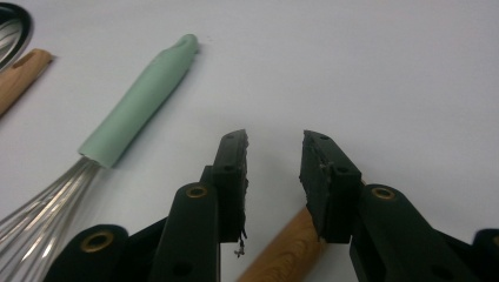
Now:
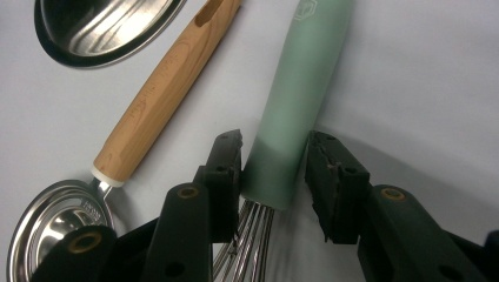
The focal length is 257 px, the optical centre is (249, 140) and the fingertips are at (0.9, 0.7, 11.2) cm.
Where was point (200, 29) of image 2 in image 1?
[14, 70]
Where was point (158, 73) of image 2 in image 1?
out of view
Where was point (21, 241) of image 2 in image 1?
out of view
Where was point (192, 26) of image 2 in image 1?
[9, 69]
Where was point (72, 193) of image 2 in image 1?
out of view
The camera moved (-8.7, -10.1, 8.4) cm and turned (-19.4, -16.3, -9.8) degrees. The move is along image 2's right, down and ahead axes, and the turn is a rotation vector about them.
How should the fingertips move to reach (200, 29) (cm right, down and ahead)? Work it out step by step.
Match in image 1: (14, 70)
Lens distortion: small
Corrected for the turn = (14, 70) rotated by (19.4, 16.3, 9.8) degrees = (117, -46)
Shift in x = 117 − 200 = -83 px
Pixels from centre = 117 − 249 = -132 px
Depth = (focal length × move right − pixels from centre × move ahead) ÷ shift = (257 × (-8.7) − (-132) × 8.4) ÷ (-83) = (-2235.9 − (-1108.8)) ÷ (-83) = -1127.1 ÷ (-83) = 13.6 cm
Right of the camera = (x − centre x) × depth ÷ focal length = (200 − 249) × 13.6 ÷ 257 = -2.6 cm
Down from the camera = (y − centre y) × depth ÷ focal length = (29 − 140) × 13.6 ÷ 257 = -5.9 cm
Offset = (right, down, depth) − fingertips = (-2.6, -5.9, 13.6) − (0.9, 0.7, 11.2) = (-3.5, -6.6, 2.4) cm
If I closed now, would that point be between the fingertips? no
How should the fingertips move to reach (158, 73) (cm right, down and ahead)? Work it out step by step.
Match in image 1: out of view, so can't triangulate
Estimated depth ≈ 13.2 cm
Right of the camera = (x − centre x) × depth ÷ focal length = (158 − 249) × 13.2 ÷ 257 = -4.7 cm
Down from the camera = (y − centre y) × depth ÷ focal length = (73 − 140) × 13.2 ÷ 257 = -3.4 cm
Offset = (right, down, depth) − fingertips = (-4.7, -3.4, 13.2) − (0.9, 0.7, 11.2) = (-5.6, -4.1, 2.0) cm
If I closed now, would that point be between the fingertips? no
